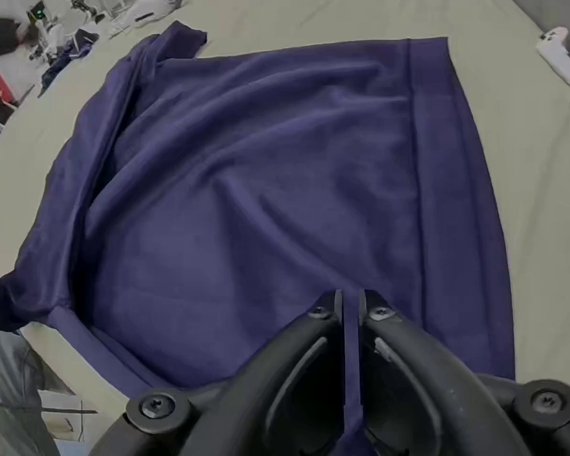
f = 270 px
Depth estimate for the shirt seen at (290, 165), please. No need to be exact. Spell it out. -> Nine inches
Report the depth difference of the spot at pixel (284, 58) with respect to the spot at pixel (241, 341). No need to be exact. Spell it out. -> Four inches
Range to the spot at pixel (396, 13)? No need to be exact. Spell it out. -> Thirteen inches
